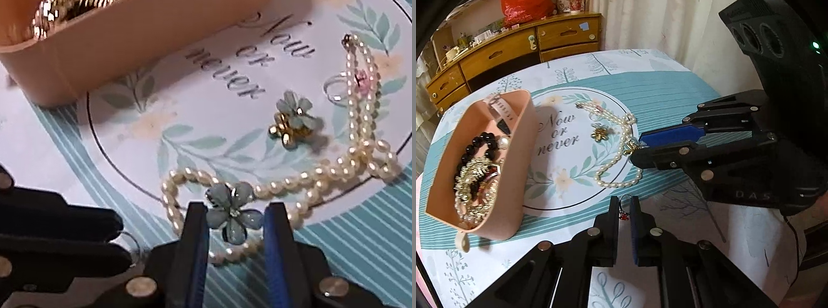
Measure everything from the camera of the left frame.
- Would the loose flower earring at (294, 120) go between two walls 2 inches apart?
A: No B: Yes
- B: Yes
- Give me the range from the camera to the pale blue flower charm at (231, 206).
A: 5.4 inches B: 3.6 inches C: 2.4 inches D: 1.6 inches
- A: 5.4 inches
- the depth at the loose flower earring at (294, 120)?
A: 6.5 inches B: 12.0 inches
- A: 6.5 inches
